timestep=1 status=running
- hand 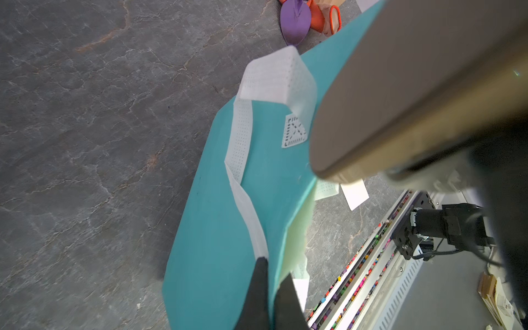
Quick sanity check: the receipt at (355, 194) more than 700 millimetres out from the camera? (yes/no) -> no
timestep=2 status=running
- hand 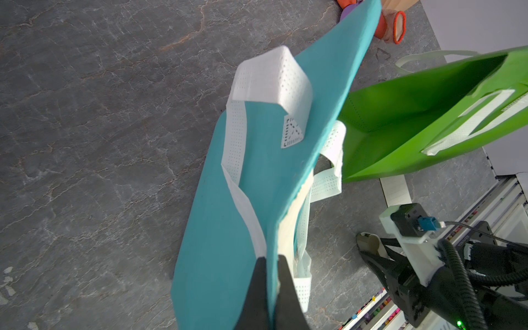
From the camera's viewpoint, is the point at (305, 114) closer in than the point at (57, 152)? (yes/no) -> yes
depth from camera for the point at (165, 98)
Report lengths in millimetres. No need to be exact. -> I'd estimate 283 millimetres.
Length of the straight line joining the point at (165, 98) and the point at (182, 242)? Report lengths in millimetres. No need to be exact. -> About 201 millimetres.
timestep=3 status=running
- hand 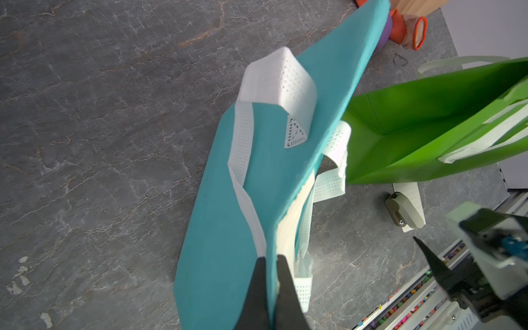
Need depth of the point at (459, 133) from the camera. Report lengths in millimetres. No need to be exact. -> Estimated at 190 millimetres.
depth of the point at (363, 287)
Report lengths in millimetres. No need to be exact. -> That's 335 millimetres.
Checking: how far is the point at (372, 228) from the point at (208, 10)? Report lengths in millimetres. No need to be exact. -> Estimated: 467 millimetres.
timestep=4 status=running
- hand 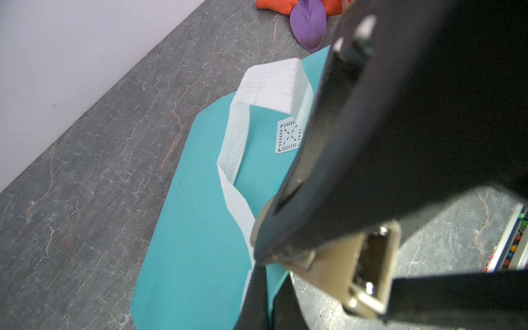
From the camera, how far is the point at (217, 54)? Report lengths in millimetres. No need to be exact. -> Looks like 384 millimetres.
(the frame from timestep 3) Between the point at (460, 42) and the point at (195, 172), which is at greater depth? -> Looks like the point at (460, 42).
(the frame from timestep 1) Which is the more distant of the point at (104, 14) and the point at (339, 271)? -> The point at (339, 271) is the more distant one.
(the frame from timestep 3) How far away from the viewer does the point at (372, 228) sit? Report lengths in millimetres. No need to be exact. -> The camera is 355 millimetres from the point at (372, 228).
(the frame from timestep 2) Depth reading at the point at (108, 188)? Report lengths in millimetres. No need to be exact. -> Maybe 247 millimetres.
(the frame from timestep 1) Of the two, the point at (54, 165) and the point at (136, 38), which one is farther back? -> The farther one is the point at (136, 38).
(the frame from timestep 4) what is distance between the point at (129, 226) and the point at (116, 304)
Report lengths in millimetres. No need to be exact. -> Best guess: 110 millimetres.
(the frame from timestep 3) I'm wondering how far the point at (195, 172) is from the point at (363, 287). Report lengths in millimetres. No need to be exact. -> approx 349 millimetres
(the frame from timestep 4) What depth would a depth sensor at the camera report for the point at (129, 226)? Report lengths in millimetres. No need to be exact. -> The point at (129, 226) sits about 313 millimetres away.
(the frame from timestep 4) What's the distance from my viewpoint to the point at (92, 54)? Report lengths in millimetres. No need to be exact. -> The camera is 320 millimetres from the point at (92, 54).
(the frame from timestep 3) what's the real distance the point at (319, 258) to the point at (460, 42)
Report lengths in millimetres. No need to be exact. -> ~694 millimetres
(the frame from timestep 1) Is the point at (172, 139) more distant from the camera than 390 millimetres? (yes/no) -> no
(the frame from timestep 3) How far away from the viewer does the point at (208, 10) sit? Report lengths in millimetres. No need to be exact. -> 309 millimetres, roughly.
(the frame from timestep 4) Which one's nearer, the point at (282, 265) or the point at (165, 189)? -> The point at (282, 265) is nearer.
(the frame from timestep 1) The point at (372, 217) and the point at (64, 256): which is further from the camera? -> The farther one is the point at (372, 217).
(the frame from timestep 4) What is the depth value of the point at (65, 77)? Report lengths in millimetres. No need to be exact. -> Close to 311 millimetres.
